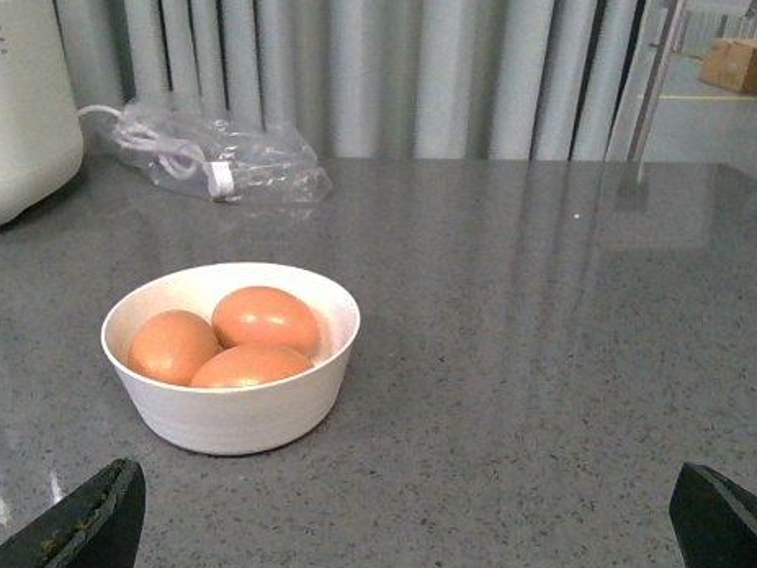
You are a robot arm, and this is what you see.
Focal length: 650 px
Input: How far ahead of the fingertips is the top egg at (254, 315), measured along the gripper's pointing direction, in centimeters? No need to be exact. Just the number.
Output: 21
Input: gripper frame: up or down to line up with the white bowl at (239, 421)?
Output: down
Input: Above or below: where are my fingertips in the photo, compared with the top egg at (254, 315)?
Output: Below.
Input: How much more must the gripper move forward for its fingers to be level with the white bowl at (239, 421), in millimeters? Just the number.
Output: 140
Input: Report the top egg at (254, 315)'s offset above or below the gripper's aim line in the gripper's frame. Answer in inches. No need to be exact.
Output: 3 down
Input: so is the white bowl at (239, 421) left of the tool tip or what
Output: Yes.
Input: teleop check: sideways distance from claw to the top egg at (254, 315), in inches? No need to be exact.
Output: 2 left
